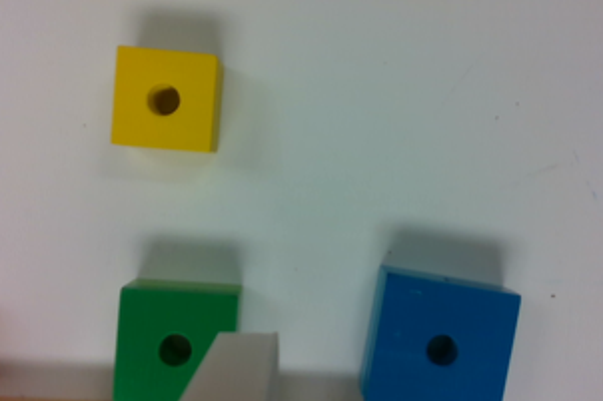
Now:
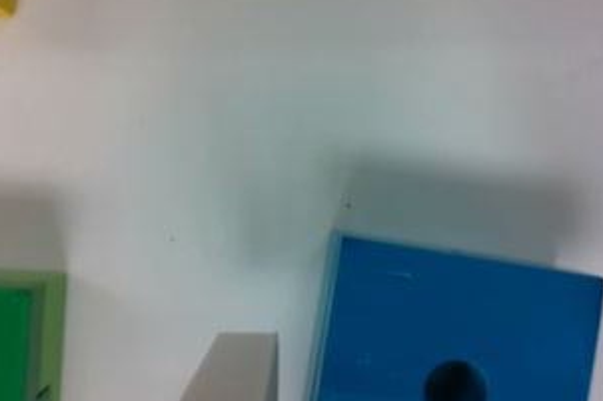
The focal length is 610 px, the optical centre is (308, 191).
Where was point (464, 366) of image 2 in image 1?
[448, 337]
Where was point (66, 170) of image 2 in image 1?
[242, 232]
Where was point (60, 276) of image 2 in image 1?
[240, 287]
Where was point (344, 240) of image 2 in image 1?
[388, 275]
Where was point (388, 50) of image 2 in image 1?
[411, 168]
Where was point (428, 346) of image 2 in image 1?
[429, 327]
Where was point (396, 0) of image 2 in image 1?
[416, 141]
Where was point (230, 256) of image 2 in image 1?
[326, 278]
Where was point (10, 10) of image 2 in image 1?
[214, 149]
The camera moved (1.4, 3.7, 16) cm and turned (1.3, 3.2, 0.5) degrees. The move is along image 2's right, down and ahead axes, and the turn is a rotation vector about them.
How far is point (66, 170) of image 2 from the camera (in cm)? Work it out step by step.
Same point in image 1: (242, 232)
Lens distortion: small
Corrected for the turn = (242, 232) rotated by (-1.3, -3.2, -0.5) degrees = (208, 247)
Shift in x = 208 − 66 = 142 px
Pixels from centre = 208 − 308 = -100 px
Depth = (focal length × move right − pixels from centre × move ahead) / shift = (610 × 1.4 − (-100) × 16) / 142 = (854 − (-1600)) / 142 = 2454 / 142 = 17.3 cm
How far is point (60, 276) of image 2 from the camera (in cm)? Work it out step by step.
Same point in image 1: (240, 287)
Lens distortion: small
Corrected for the turn = (240, 287) rotated by (-1.3, -3.2, -0.5) degrees = (206, 303)
Shift in x = 206 − 60 = 146 px
Pixels from centre = 206 − 308 = -102 px
Depth = (focal length × move right − pixels from centre × move ahead) / shift = (610 × 1.4 − (-102) × 16) / 146 = (854 − (-1632)) / 146 = 2486 / 146 = 17.0 cm
